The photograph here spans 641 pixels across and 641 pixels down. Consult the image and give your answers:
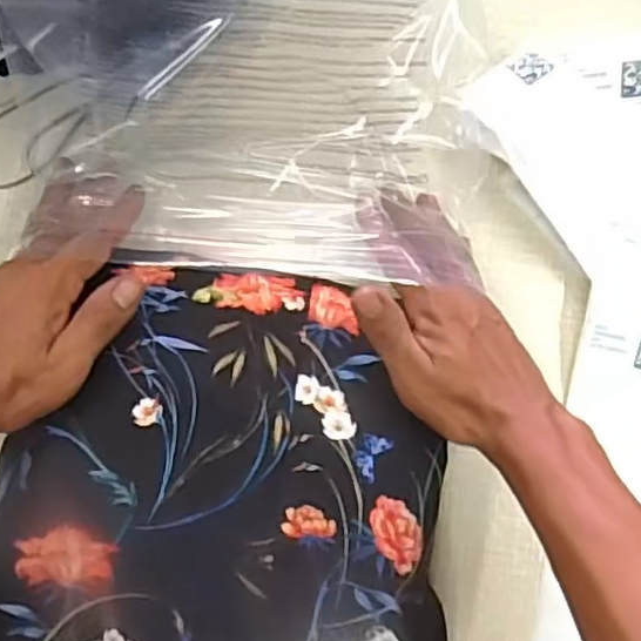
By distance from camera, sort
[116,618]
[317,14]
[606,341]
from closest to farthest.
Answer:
[116,618] → [317,14] → [606,341]

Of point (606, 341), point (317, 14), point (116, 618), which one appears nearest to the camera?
point (116, 618)

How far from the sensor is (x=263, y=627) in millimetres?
378

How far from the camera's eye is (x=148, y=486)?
38.1 cm

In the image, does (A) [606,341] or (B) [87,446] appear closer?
(B) [87,446]

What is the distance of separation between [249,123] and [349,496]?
0.23 meters

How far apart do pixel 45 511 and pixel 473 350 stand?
24.1 cm

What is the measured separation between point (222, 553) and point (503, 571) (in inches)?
7.52

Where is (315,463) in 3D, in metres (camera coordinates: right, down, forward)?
(-0.003, 0.077, 0.397)

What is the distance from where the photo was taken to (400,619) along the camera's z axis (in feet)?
1.31

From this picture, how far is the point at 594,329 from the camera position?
0.48 m

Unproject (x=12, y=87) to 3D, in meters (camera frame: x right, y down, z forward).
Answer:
(-0.194, -0.147, 0.461)

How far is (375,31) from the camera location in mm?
459

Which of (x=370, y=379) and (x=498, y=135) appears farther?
(x=498, y=135)

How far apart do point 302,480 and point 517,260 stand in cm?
22.2

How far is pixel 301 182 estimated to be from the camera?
48.0 centimetres

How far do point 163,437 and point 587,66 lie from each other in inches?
14.61

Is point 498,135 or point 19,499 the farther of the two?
point 498,135

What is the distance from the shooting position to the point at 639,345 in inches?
19.38

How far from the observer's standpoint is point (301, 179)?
0.48m

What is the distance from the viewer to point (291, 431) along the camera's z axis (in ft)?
1.31

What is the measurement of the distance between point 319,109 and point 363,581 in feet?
0.92

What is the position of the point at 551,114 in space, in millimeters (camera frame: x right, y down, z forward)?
(150, -135, 489)
